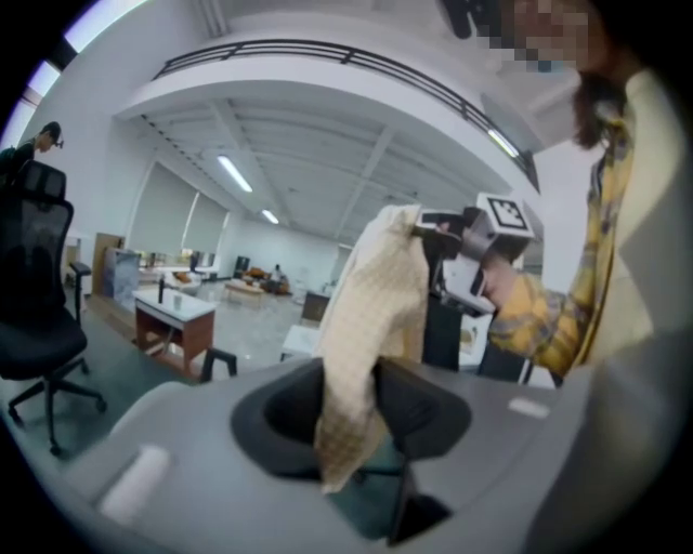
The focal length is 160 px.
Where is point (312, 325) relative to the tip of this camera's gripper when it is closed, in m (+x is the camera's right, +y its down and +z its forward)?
(-0.784, 1.013, 3.391)

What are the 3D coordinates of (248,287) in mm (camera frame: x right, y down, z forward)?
(-2314, 236, 3485)

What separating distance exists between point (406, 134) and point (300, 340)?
220.8cm

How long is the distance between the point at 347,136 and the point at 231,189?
13.405ft

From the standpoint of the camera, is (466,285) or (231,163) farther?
(231,163)

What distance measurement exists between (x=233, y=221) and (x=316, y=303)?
14.097 ft

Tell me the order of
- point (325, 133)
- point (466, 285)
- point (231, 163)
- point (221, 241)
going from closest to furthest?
point (466, 285) < point (325, 133) < point (231, 163) < point (221, 241)

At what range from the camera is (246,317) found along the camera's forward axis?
2.89 meters

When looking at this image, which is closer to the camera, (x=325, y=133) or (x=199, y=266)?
(x=325, y=133)

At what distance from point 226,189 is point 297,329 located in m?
5.05

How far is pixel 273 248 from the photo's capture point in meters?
5.10

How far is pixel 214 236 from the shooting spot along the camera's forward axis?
4409 mm

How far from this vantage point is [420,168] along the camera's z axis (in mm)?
1817

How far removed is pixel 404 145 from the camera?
1.52 metres

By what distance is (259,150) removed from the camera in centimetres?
207.0

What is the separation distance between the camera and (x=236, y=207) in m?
4.92

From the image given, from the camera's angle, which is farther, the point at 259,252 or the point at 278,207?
the point at 259,252

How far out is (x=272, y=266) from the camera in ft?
16.79

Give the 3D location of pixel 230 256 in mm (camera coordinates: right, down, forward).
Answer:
(-4070, -706, 4949)

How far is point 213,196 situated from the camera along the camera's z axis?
3617 millimetres

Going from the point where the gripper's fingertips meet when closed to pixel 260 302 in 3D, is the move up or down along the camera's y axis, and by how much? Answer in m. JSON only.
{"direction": "down", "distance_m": 0.633}

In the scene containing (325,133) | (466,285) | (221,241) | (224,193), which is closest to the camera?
(466,285)

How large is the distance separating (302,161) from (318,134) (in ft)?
1.69

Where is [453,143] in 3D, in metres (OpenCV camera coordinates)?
(0.955, -1.213, 1.073)

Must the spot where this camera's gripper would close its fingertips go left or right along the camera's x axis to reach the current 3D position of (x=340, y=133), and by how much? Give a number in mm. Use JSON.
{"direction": "left", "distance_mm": 89}

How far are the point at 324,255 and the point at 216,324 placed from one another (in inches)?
143.96

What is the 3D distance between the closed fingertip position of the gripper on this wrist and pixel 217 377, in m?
1.93
